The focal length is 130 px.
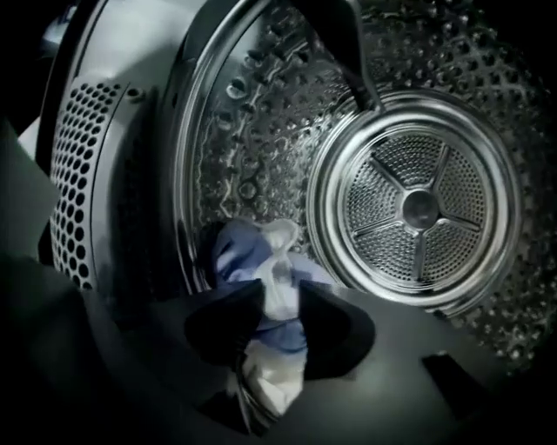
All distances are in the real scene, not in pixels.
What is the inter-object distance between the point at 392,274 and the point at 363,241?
0.409ft

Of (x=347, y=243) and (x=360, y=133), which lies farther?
(x=347, y=243)

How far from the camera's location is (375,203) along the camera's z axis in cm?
30.1

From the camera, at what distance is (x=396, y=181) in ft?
0.848

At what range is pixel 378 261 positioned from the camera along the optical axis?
30.0cm

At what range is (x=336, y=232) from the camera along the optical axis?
13.96 inches

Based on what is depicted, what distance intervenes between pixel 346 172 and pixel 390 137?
14.7 centimetres

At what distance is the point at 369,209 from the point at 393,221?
7.1 centimetres

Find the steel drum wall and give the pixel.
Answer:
(418,209)

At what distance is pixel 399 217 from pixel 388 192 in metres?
0.069

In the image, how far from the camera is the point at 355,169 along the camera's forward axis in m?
0.309

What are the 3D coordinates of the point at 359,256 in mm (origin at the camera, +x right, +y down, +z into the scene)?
(218, 110, 327)

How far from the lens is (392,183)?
0.870 feet

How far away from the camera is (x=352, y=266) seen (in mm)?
335

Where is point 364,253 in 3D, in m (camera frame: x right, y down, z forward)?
(0.228, 0.099, 0.322)

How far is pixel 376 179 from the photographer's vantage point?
28.8 centimetres

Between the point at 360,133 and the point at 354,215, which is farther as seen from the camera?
the point at 354,215
